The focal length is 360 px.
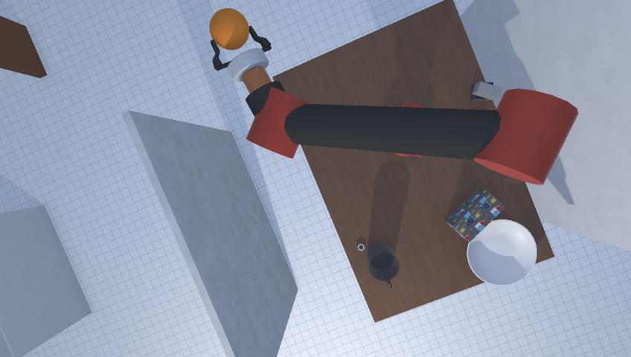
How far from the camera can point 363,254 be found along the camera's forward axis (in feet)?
3.493

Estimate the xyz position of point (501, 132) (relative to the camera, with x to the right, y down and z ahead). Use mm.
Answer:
(261, -64, 506)

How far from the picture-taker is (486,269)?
3.382 feet

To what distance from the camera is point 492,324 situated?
1662 mm

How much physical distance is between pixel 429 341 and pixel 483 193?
1018mm

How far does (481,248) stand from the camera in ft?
3.395

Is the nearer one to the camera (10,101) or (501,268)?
(501,268)

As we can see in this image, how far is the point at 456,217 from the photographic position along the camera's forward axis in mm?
992

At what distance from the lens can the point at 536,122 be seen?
1.581 ft

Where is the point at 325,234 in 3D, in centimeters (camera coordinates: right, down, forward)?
(4.7, 26.3, 168.9)

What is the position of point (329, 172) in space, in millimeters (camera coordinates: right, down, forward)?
(40, -19, 1056)

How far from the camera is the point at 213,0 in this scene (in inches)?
65.13

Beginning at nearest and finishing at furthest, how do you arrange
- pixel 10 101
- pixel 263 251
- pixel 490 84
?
pixel 490 84 → pixel 263 251 → pixel 10 101

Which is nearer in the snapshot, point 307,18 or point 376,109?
point 376,109

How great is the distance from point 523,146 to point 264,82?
0.446 metres

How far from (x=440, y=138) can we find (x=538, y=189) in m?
0.931

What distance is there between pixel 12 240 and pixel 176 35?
1148 mm

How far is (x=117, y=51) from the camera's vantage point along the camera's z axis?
170.2 centimetres

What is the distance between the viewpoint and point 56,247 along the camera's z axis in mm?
1744

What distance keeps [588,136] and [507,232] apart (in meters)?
0.318

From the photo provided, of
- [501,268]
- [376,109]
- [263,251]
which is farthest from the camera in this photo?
[263,251]

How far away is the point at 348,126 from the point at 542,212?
1.052 m
